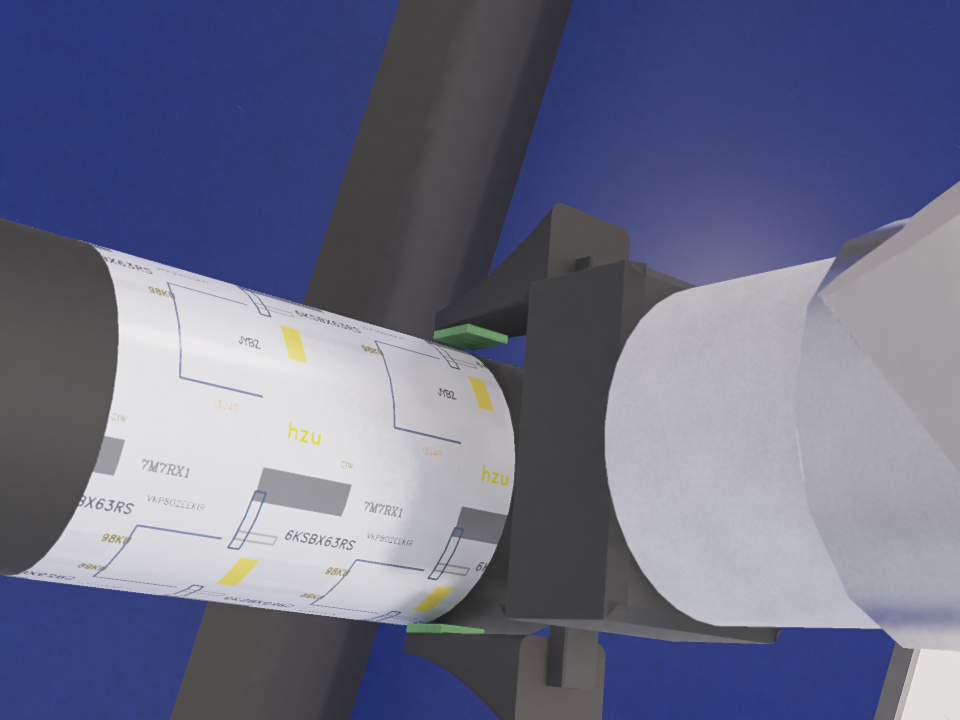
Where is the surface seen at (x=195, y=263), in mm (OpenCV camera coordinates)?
(-305, -104, 1508)

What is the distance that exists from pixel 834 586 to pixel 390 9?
1.353 meters

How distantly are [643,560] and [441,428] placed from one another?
7.7 cm

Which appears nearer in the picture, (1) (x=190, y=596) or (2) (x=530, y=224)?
(1) (x=190, y=596)

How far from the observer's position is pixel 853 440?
23.3 centimetres

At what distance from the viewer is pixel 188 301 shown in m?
0.309

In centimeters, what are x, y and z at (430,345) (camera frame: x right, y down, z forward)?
(-1.3, -0.4, 36.5)

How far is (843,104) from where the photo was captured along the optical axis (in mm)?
1522

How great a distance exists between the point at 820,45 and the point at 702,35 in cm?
12.9

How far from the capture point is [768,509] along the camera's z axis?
0.252 metres

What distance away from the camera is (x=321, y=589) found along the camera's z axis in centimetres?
33.5

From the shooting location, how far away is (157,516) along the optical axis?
0.297 meters

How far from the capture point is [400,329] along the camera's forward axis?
60.1cm

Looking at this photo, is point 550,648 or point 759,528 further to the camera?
point 550,648

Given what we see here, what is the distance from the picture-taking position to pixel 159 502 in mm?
295

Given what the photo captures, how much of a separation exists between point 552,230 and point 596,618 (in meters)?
0.103

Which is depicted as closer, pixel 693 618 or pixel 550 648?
pixel 693 618

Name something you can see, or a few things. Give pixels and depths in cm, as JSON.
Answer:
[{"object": "bottle", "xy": [245, 446], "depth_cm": 30.4}]
